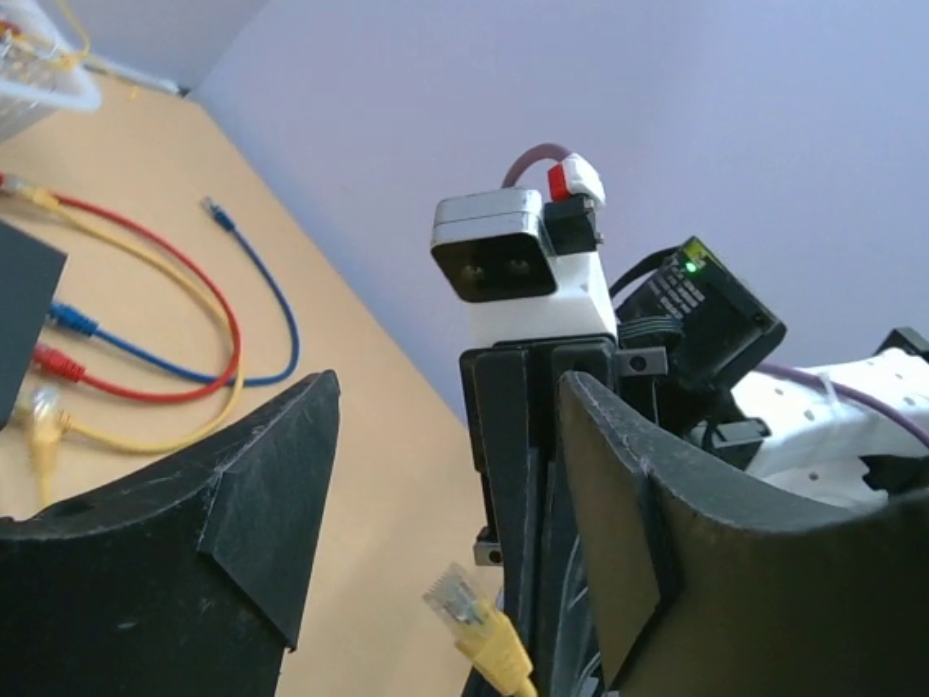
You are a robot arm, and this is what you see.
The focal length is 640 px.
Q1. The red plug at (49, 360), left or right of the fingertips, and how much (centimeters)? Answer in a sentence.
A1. The TCP must translate sideways to align with the red plug at (49, 360), by 25.0 centimeters to the left.

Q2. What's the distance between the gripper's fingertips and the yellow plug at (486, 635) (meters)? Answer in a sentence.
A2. Distance from the claw tips to the yellow plug at (486, 635) is estimated at 0.069 meters.

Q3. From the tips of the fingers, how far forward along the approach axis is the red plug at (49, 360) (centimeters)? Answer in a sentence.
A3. In the pointing direction, the distance still to close between the jaws and the red plug at (49, 360) is 13.8 centimeters.

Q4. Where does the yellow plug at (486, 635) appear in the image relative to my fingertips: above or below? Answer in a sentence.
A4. The yellow plug at (486, 635) appears below the fingertips in the image.

